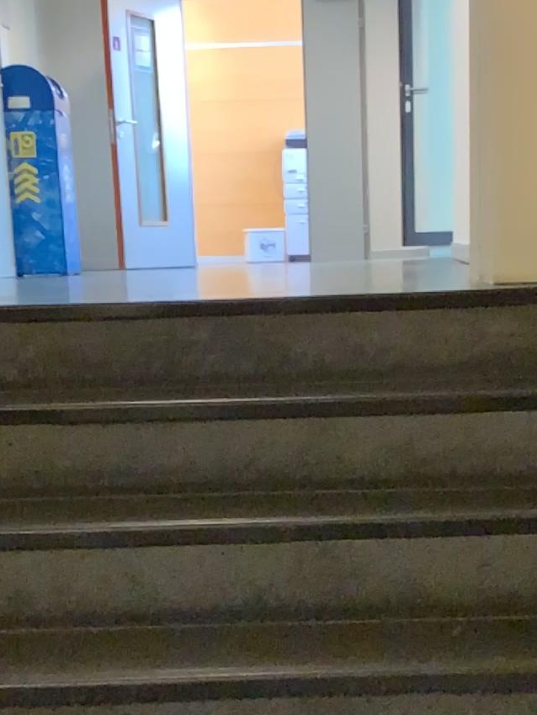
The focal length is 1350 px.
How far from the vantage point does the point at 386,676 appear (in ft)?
6.20

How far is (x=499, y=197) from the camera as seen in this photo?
2945mm

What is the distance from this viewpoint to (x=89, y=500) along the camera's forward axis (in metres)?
2.36

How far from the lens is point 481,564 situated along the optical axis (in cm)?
212

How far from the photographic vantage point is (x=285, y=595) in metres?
2.14

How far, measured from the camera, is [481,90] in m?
2.94

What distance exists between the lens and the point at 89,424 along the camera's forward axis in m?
2.46

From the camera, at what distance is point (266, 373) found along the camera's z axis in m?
2.58

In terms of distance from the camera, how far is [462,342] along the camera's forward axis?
103 inches
